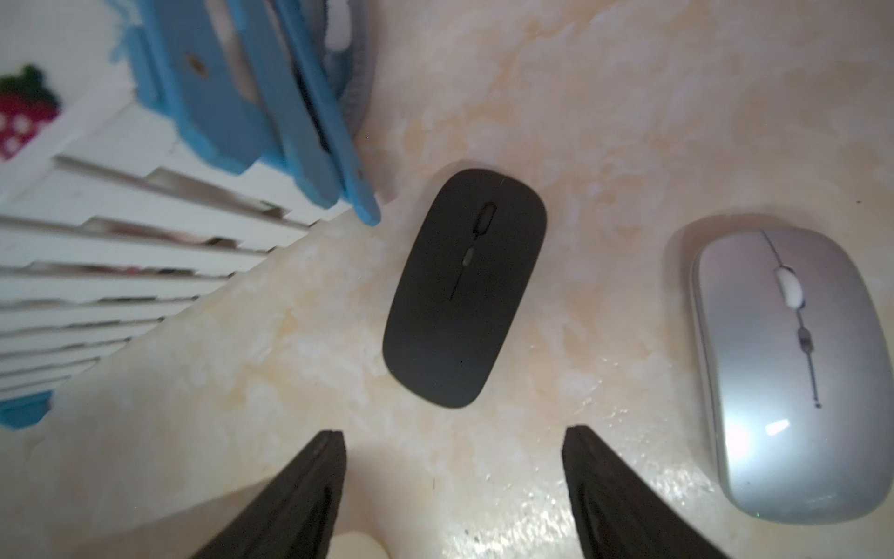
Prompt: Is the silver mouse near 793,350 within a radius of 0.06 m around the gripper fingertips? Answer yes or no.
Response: no

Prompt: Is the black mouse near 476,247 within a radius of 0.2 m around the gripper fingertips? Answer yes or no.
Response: yes

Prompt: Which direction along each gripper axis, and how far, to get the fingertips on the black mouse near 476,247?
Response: right: 0.012 m; up: 0.032 m; forward: 0.078 m

